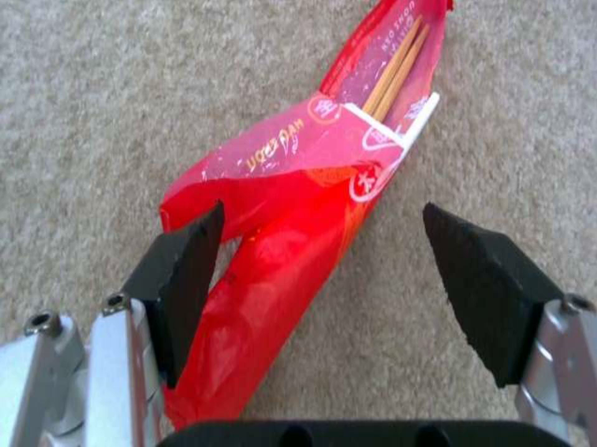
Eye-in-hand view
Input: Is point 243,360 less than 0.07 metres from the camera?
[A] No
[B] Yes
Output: A
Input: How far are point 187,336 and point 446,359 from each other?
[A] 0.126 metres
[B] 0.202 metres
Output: A
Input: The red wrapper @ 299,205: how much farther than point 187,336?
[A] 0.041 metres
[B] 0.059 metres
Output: A
